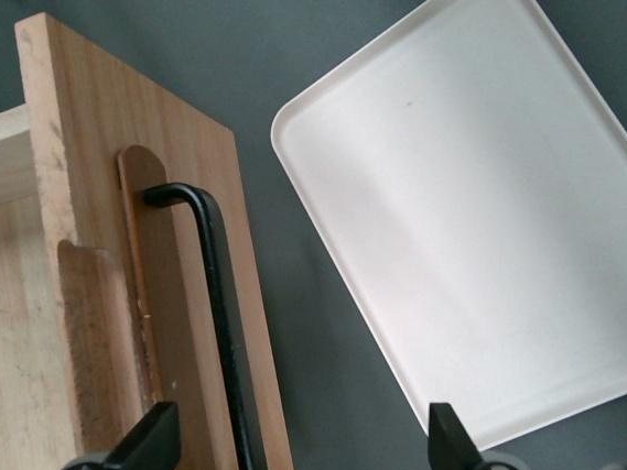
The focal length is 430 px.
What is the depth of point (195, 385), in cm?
19.1
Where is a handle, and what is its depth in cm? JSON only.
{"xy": [223, 352], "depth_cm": 17.1}
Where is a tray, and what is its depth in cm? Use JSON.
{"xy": [486, 219], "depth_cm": 39.0}
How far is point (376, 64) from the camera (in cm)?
42.0
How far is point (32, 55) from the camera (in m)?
0.159
